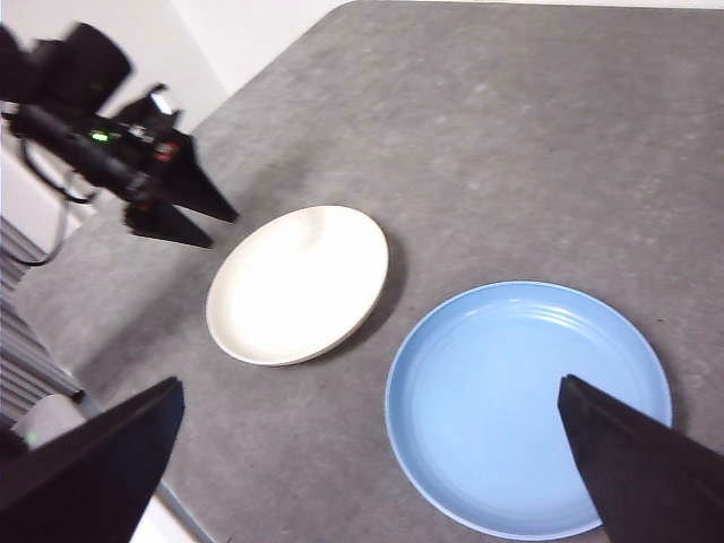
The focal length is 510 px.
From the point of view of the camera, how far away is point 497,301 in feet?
1.43

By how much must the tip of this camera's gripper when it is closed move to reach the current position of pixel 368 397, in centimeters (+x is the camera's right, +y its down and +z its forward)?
(-0.3, 8.0, 31.4)

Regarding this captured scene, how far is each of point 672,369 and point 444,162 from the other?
325 mm

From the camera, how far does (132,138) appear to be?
43.8 cm

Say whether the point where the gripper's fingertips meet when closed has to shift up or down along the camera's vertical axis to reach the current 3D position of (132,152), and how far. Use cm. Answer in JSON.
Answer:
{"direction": "up", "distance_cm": 13.0}

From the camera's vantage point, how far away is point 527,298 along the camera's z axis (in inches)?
16.85

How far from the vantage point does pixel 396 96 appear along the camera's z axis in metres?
0.71

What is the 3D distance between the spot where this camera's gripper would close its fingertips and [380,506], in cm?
29.6

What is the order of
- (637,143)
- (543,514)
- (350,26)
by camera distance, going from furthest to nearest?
(350,26)
(637,143)
(543,514)

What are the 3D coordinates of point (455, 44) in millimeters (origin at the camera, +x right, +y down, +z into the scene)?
(122, -327, 743)

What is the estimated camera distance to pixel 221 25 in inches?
51.33

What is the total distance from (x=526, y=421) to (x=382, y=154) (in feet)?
1.25

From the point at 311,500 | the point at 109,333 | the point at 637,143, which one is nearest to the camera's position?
the point at 311,500

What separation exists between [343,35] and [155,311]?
1.860 ft

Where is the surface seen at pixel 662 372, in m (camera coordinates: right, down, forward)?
(0.198, 0.070, 0.350)

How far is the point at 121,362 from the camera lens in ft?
1.84

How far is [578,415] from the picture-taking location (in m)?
0.11

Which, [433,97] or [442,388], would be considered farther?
[433,97]

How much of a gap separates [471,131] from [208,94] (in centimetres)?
113.7

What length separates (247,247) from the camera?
0.58 metres

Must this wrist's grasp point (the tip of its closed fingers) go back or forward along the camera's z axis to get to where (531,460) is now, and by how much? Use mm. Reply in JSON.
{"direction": "forward", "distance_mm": 238}

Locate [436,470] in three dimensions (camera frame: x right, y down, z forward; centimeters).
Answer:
(4.7, 14.7, 37.4)

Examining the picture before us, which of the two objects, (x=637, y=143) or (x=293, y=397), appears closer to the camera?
(x=293, y=397)

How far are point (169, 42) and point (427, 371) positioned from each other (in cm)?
131.9

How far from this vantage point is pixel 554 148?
1.806 ft

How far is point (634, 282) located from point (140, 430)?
419 mm

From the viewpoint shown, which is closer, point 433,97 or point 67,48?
point 67,48
